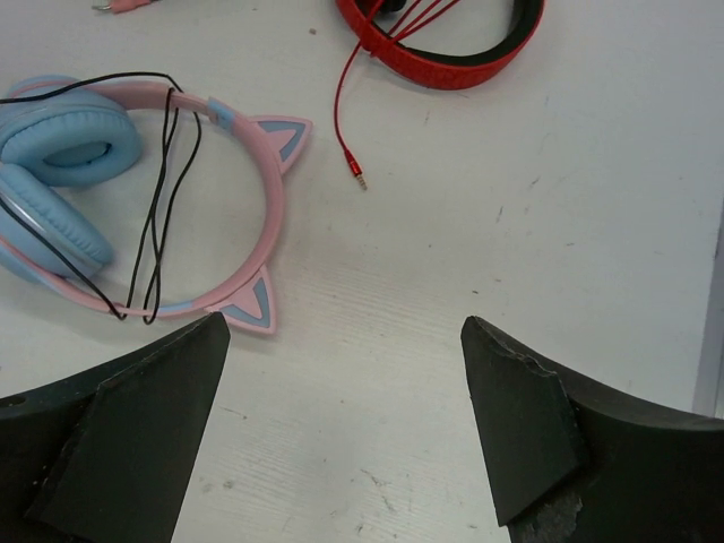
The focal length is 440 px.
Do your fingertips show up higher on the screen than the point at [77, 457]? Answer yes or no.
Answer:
yes
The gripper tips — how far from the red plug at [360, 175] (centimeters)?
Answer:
23.6 centimeters
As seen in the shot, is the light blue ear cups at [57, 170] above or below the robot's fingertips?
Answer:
above
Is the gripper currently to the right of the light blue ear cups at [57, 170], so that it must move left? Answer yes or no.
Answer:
yes
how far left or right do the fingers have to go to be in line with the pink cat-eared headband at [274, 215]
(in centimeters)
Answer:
left: 6.1 centimeters
